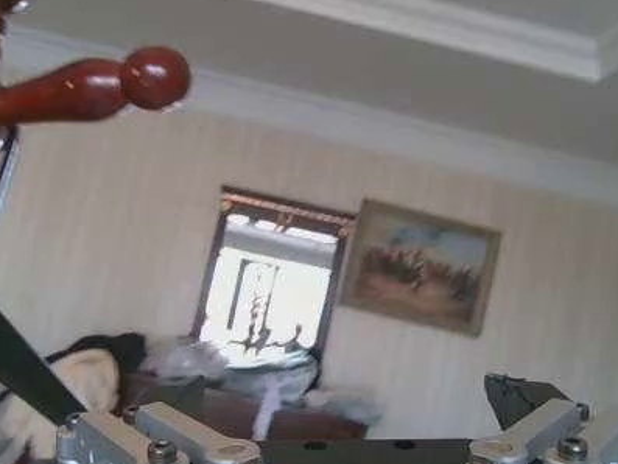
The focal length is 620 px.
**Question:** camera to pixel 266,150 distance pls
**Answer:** 348.6cm.

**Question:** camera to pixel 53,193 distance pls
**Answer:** 338.0cm.

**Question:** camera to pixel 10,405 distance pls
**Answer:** 250.8cm.

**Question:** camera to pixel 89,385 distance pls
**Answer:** 251.9cm.

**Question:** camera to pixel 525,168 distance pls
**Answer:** 356.2cm.

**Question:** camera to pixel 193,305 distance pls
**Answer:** 334.0cm.

